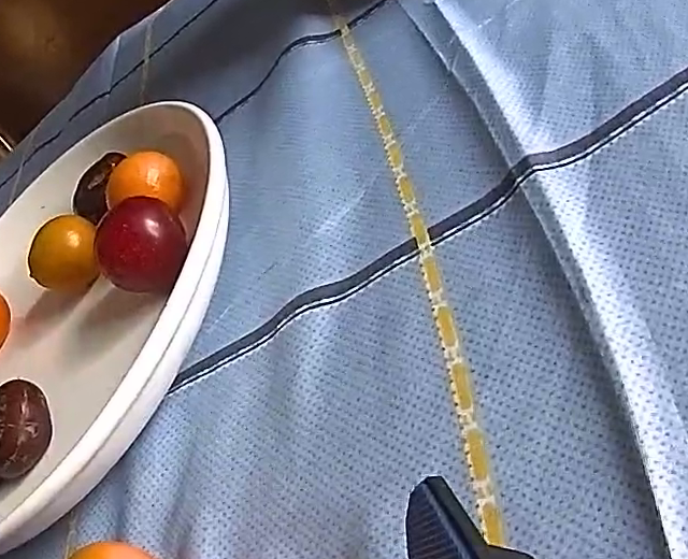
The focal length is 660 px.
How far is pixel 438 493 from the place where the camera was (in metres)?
0.11

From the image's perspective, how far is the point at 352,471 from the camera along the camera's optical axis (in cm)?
17.7

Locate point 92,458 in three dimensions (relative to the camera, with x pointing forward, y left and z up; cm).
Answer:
(19.1, 7.7, -5.6)

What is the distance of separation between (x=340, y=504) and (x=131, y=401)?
0.07m

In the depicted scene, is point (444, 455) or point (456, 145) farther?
point (456, 145)

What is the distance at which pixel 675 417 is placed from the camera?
135mm

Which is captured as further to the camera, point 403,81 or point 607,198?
point 403,81

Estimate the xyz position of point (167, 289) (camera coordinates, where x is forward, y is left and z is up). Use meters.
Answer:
(0.266, 0.073, -0.004)

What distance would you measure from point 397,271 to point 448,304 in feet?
0.08

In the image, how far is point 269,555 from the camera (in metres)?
0.17

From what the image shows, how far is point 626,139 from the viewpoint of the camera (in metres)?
0.18

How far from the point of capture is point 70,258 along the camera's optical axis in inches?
11.47

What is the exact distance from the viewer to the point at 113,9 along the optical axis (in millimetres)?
1027

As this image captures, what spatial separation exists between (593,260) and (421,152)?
87 millimetres

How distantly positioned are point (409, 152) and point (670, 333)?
0.12m

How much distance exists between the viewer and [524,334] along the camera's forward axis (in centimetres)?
17.1

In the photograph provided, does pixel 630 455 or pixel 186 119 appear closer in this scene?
pixel 630 455

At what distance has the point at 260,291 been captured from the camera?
242 mm

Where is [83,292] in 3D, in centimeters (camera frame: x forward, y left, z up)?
(31.1, 12.9, -0.6)

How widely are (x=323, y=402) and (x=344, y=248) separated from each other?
58 millimetres

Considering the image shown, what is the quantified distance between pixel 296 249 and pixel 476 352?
3.56 inches

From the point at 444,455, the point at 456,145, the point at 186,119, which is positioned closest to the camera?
the point at 444,455

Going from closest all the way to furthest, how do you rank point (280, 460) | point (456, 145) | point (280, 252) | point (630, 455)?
1. point (630, 455)
2. point (280, 460)
3. point (456, 145)
4. point (280, 252)
